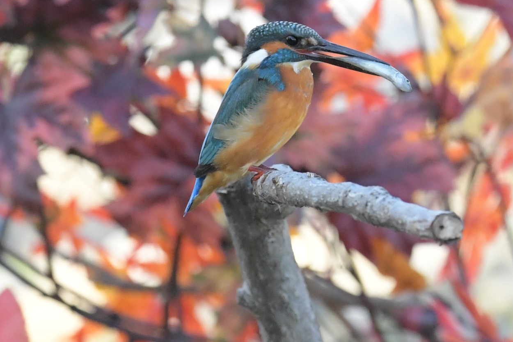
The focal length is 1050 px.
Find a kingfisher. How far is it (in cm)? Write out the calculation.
Pixel: (271, 101)
Endpoints: (184, 214), (330, 42)
Span in pixels = sqrt((330 - 184)^2 + (214 - 42)^2) = 226 px
Physical span ≈ 12.0 cm
Distance from the camera = focal length * physical span / span in pixels = 1050 * 12.0 / 226 = 55.8 cm
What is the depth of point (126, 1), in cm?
77.4
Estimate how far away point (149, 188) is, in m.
0.730
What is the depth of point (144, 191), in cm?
73.1
